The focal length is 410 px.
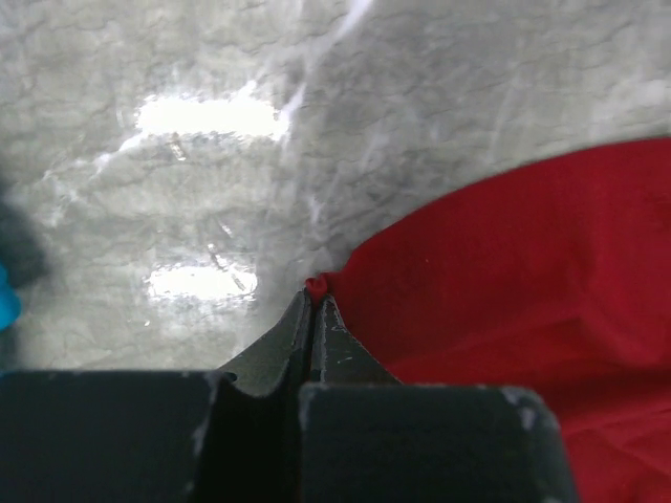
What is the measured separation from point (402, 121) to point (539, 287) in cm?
8.3

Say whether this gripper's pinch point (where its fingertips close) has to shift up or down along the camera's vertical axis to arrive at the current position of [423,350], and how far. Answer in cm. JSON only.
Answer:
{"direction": "down", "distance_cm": 2.1}

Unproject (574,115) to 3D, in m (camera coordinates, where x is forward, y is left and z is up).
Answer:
(0.141, -0.083, 0.048)

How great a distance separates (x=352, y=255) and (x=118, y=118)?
0.093 m

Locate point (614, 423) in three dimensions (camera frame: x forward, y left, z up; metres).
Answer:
(0.176, -0.122, -0.074)

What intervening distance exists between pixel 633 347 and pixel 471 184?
9.9cm

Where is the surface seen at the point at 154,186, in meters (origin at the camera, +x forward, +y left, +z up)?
(0.144, 0.063, 0.024)

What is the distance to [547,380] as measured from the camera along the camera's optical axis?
17.4 cm

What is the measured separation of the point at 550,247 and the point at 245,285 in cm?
11.7

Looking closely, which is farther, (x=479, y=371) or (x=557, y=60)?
(x=479, y=371)

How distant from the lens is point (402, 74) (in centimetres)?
13.5

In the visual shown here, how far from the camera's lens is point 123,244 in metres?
0.150

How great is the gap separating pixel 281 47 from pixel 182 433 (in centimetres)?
12.8

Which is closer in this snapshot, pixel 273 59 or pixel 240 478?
pixel 240 478

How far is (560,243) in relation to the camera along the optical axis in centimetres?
15.4

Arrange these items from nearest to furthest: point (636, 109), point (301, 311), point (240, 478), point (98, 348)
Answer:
point (240, 478), point (301, 311), point (636, 109), point (98, 348)

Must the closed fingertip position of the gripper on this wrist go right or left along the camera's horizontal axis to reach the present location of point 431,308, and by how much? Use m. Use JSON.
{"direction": "right", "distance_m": 0.044}

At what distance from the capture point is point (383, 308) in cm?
16.1

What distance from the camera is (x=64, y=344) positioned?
0.163m

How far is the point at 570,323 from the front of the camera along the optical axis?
6.29 inches

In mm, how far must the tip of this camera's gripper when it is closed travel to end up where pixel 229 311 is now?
37

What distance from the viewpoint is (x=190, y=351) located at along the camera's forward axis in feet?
0.545

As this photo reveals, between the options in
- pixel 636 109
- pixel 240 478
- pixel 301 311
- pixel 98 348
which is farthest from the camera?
pixel 98 348

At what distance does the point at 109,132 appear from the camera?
0.450 feet

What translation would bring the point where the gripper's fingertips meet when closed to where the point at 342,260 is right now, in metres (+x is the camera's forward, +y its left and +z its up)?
(0.007, -0.009, 0.015)

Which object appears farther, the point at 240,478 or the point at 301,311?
the point at 301,311
